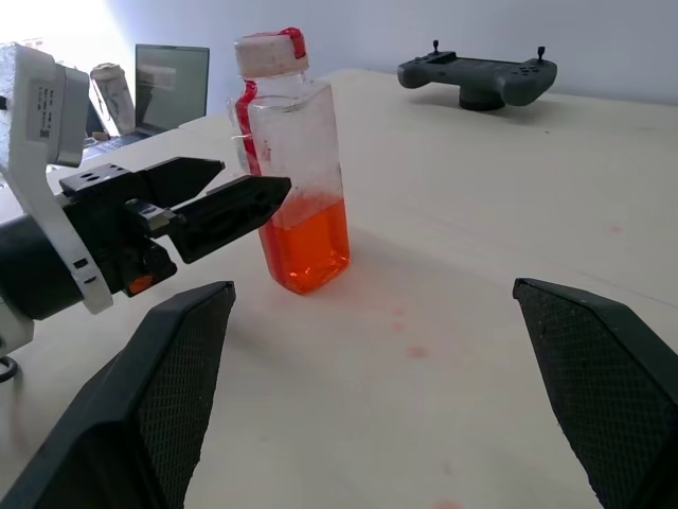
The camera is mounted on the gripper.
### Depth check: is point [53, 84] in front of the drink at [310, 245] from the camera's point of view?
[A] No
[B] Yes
[B] Yes

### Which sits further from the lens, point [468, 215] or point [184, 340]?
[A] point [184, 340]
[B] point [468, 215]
[B] point [468, 215]

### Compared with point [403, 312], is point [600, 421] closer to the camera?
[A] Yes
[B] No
[A] Yes

